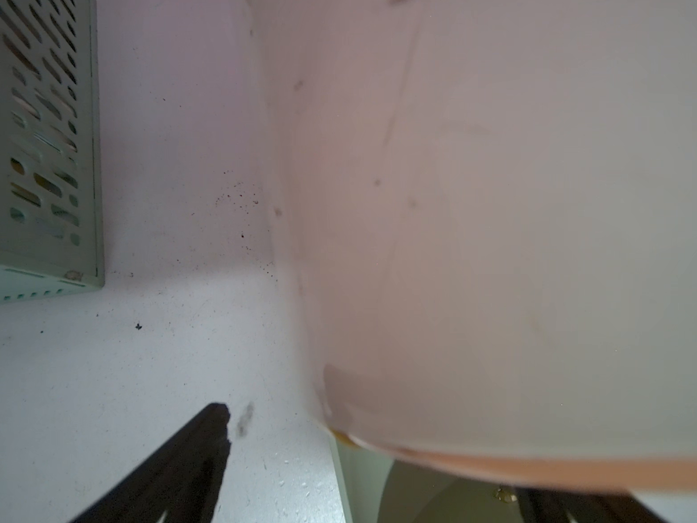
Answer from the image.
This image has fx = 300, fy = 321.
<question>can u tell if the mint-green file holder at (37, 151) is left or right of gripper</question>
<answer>The lateral correction needed for the mint-green file holder at (37, 151) is to the left.</answer>
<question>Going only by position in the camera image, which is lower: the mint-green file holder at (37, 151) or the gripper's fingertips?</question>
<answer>The gripper's fingertips are lower in the camera image.</answer>
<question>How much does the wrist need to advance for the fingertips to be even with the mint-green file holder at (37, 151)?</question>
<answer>The along-axis distance from the fingertips to the mint-green file holder at (37, 151) works out to 108 millimeters.</answer>
